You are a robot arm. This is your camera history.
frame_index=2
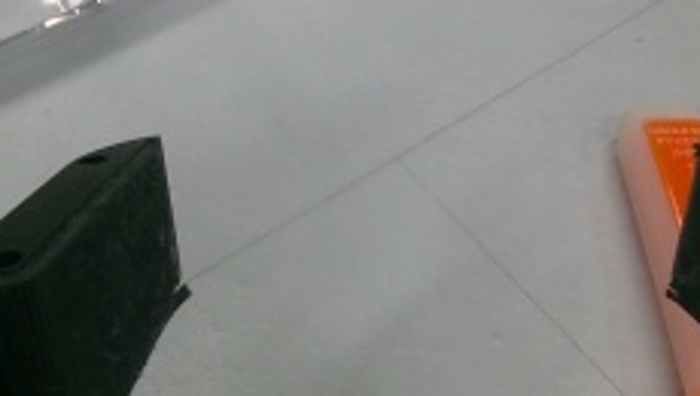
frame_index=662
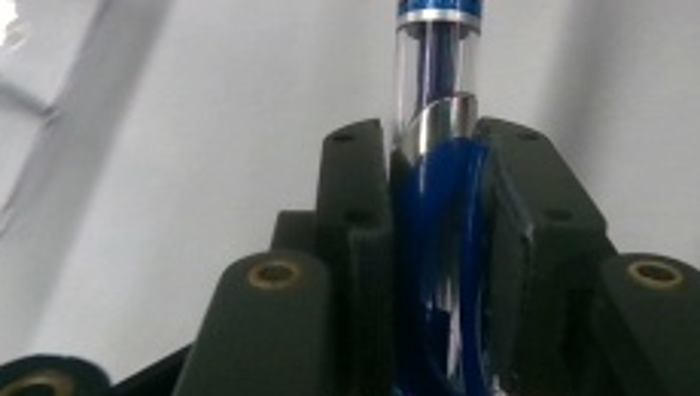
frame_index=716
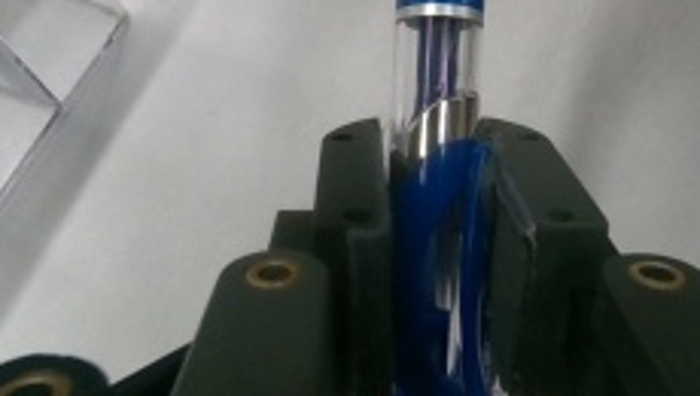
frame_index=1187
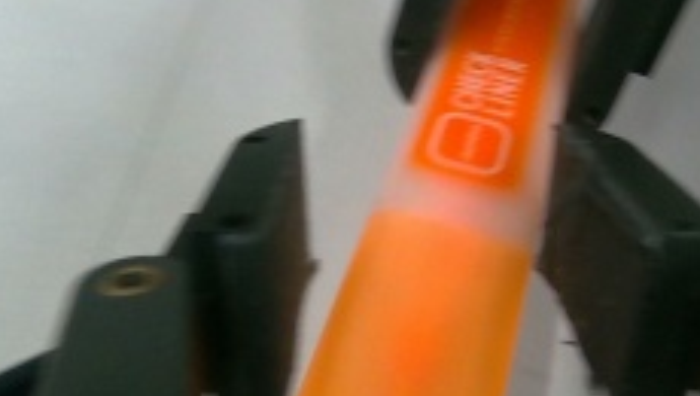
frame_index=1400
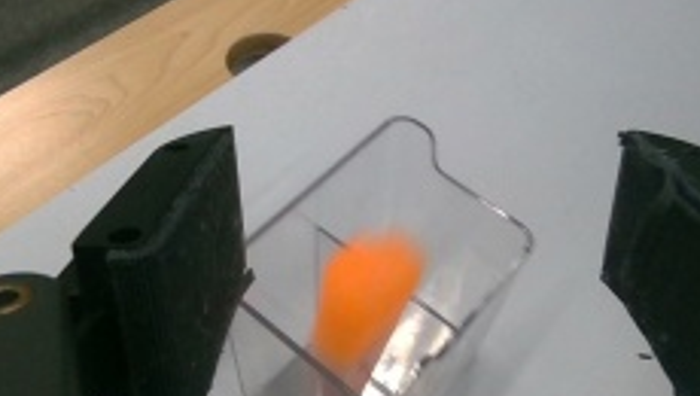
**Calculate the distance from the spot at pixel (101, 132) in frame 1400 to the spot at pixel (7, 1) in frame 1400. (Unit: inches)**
48.2

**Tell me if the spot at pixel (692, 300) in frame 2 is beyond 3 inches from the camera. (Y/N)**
Y

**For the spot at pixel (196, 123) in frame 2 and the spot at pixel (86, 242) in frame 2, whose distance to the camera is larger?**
spot at pixel (196, 123) in frame 2

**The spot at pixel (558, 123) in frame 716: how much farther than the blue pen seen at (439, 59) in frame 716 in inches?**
3.9

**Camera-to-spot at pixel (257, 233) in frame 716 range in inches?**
7.4

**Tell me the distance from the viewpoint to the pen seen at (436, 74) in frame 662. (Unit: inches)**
3.5

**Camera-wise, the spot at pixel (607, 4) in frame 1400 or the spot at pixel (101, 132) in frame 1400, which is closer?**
spot at pixel (101, 132) in frame 1400

